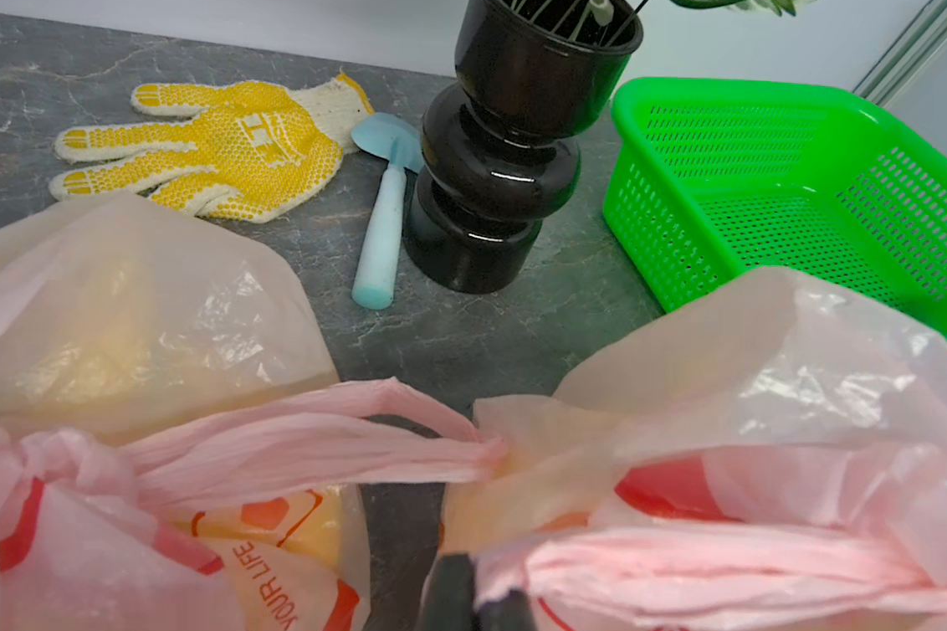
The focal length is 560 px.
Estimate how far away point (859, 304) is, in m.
0.134
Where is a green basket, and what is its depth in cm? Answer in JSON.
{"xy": [760, 172], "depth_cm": 58.6}
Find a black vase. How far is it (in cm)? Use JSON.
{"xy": [536, 81], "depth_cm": 27.8}
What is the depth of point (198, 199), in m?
0.354
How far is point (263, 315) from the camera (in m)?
0.223
